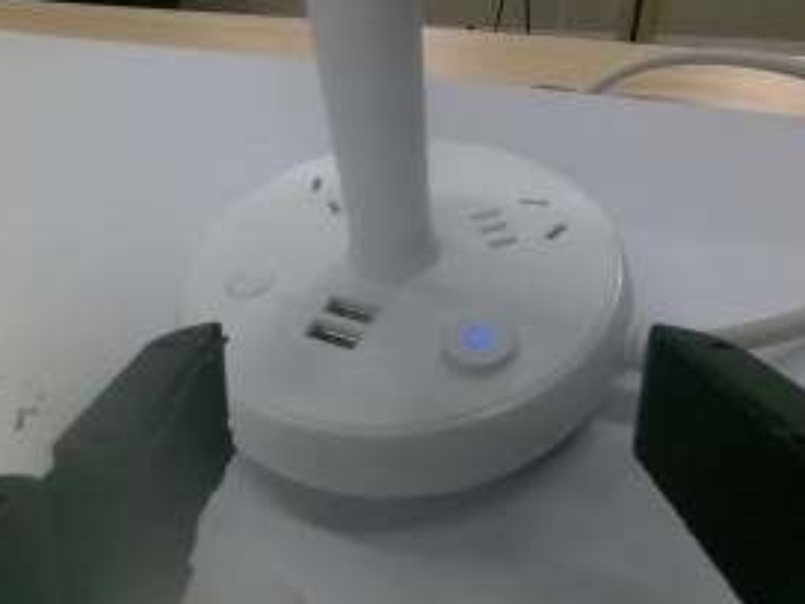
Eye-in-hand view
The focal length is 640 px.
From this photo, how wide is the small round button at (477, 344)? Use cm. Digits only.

1.4

